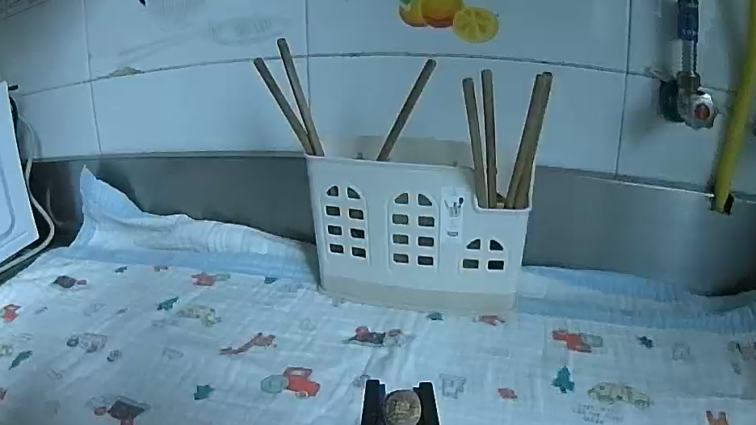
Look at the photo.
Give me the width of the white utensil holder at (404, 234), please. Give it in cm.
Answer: 18.7 centimetres.
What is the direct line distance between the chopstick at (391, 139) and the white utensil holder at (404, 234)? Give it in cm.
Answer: 8.6 centimetres.
